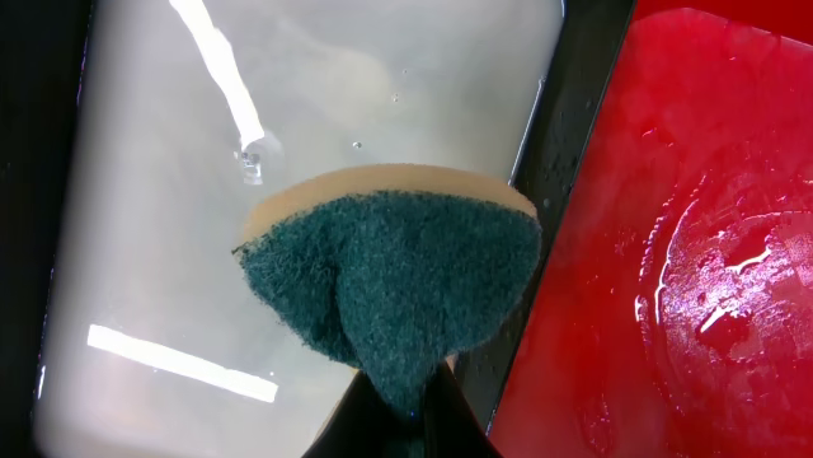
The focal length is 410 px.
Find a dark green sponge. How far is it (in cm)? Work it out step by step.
Pixel: (390, 272)
Edge pixels: (312, 346), (456, 197)
Apparent span = sqrt((456 - 312)^2 + (346 - 197)^2) = 207 px
Physical span ≈ 4.0 cm
Distance = focal length * physical span / apparent span = 410 * 4.0 / 207 = 7.9 cm
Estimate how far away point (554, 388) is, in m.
0.183
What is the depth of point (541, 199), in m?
0.146
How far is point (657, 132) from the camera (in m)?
0.165
